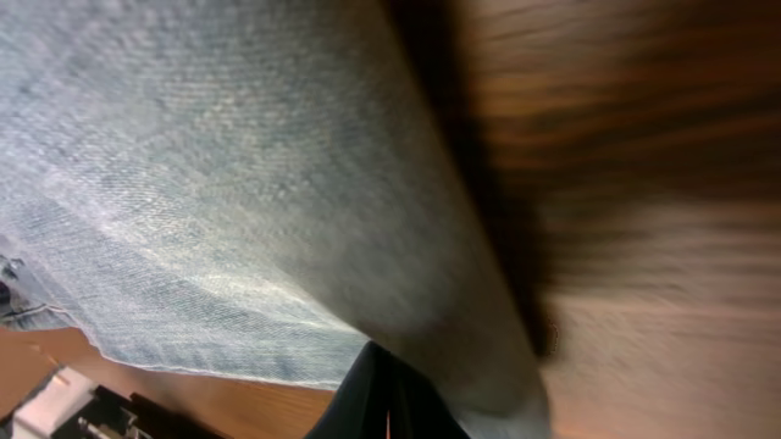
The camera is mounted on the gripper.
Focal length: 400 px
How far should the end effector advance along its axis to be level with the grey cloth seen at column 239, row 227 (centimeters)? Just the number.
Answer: 1.5
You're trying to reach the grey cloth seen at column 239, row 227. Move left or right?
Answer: left
